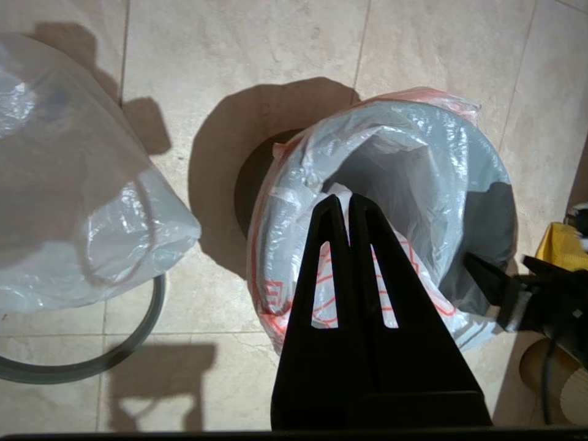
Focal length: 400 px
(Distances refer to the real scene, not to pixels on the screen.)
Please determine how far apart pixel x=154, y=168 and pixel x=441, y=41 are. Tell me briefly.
Close to 43.8 centimeters.

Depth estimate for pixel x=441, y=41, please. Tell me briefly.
Estimated at 57.1 centimeters.

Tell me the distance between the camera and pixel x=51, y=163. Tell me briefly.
Estimated at 43.7 centimeters.

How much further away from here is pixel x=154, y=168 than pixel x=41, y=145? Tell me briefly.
It's 7.2 centimeters farther away.

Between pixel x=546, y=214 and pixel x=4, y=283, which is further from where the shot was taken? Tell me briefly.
It's pixel x=546, y=214.

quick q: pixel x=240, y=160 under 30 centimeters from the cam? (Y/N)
N

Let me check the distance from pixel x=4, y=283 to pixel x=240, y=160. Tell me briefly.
~30.0 centimeters

